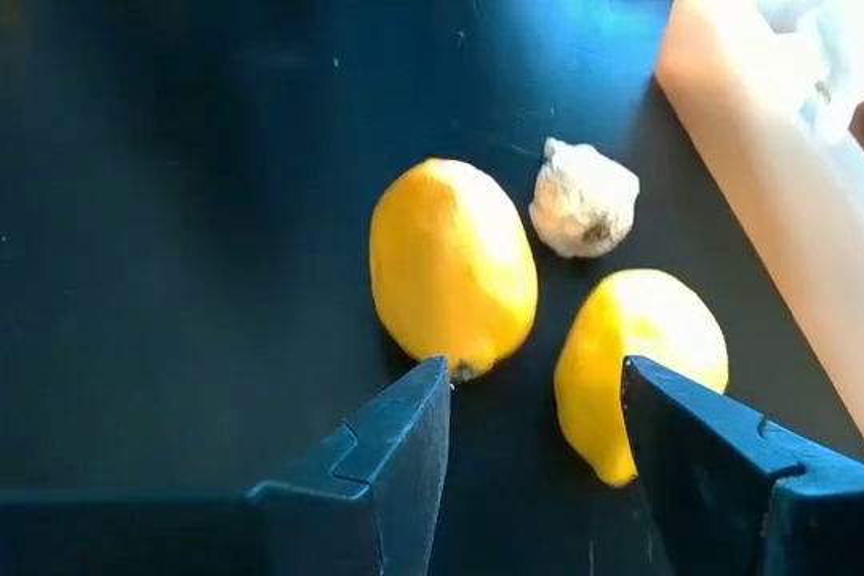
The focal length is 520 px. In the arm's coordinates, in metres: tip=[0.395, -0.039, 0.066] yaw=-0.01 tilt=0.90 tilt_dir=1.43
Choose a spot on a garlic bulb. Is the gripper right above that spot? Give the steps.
Garlic bulb: pixel (583, 196)
Where the gripper would land: (493, 456)
Error right in the picture ≈ 0.027 m
Error up in the picture ≈ 0.084 m
Picture right, in the arm's axes = (cos(yaw), sin(yaw)) = (cos(-0.01), sin(-0.01)) = (1.000, -0.010)
Picture up, in the arm's axes = (-sin(yaw), cos(yaw)) = (0.010, 1.000)
Move = error right · picture right + error up · picture up = 0.027 · (1.000, -0.010) + 0.084 · (0.010, 1.000) = (0.028, 0.084) m
Target = tip + move = (0.395, -0.039) + (0.028, 0.084) = (0.423, 0.045) m
Length of the move = √(0.028² + 0.084²) = 0.089 m
Lined up (within 0.02 m)? 0.089 ≥ 0.02, so no
